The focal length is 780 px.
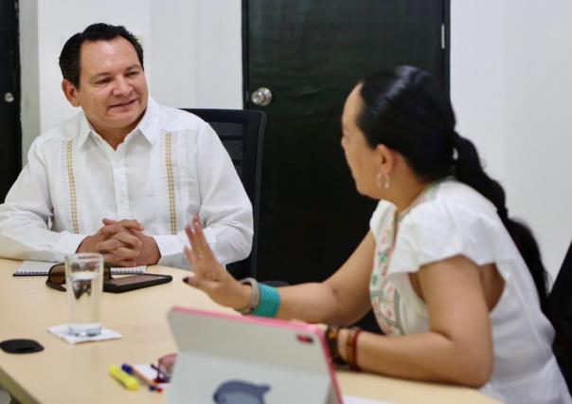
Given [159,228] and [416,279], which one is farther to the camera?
[159,228]

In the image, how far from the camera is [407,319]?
1275mm

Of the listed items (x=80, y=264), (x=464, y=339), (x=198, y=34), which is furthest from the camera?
(x=198, y=34)

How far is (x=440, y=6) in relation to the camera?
3.76 meters

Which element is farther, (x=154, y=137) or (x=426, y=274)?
(x=154, y=137)

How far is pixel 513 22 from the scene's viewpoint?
3.64 meters

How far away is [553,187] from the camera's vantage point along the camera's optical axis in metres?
3.36

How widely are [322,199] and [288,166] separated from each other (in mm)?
240

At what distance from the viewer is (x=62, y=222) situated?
7.70ft

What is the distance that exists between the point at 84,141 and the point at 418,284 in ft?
4.69

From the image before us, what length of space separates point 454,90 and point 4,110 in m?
2.19

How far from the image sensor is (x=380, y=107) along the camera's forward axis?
1252 mm

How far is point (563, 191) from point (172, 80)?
78.2 inches

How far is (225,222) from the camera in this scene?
89.0 inches

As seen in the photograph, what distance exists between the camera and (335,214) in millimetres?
3910

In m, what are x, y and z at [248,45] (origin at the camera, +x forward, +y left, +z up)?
(3.93, 0.19, 0.79)

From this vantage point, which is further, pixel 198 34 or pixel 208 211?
pixel 198 34

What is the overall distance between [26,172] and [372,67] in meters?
1.99

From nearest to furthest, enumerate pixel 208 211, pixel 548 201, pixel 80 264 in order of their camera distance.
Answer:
pixel 80 264 → pixel 208 211 → pixel 548 201

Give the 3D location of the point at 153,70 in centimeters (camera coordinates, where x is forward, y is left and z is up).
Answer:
(393, 67, 66)

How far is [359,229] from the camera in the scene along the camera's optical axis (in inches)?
153

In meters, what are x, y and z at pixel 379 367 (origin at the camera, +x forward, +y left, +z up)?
(1.13, -0.14, -0.24)

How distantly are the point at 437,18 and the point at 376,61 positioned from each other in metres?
0.36
